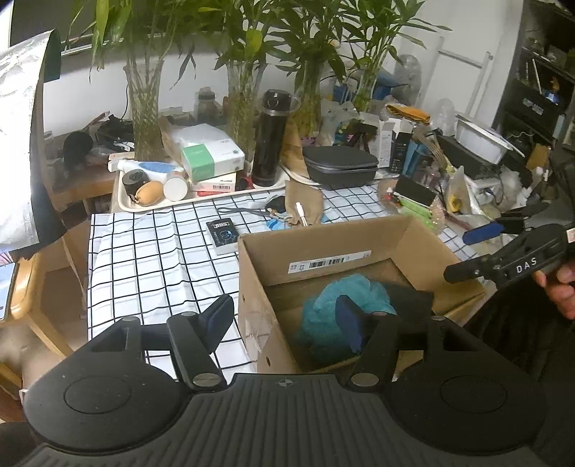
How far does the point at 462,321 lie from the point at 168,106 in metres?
1.23

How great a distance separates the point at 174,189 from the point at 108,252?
0.19 m

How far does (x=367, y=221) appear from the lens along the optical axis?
0.33m

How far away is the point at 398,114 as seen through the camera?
34.99 inches

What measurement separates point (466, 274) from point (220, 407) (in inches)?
9.72

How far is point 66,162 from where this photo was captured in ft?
2.21

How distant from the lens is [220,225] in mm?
494

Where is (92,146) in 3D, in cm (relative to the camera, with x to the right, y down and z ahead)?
(-68.1, -32.5, 71.6)

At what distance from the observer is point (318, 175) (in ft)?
2.20

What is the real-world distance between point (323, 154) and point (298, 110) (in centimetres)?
18.3

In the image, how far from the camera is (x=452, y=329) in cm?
8.2

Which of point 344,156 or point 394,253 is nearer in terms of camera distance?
point 394,253

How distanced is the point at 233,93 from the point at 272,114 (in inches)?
6.42

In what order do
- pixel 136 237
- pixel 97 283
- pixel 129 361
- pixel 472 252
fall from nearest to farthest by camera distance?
1. pixel 129 361
2. pixel 97 283
3. pixel 136 237
4. pixel 472 252

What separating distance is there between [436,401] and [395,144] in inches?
34.61

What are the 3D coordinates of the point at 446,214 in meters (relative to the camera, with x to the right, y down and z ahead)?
(0.502, -0.076, 0.717)

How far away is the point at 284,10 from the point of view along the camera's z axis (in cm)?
53.4

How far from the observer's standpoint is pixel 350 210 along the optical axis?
25.45 inches

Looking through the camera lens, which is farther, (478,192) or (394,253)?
(478,192)

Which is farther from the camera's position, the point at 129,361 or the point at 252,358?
the point at 252,358

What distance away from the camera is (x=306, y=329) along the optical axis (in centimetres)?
31.8

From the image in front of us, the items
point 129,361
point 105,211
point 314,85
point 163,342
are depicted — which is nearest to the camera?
point 129,361

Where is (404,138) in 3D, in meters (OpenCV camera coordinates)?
(0.387, -0.327, 0.762)
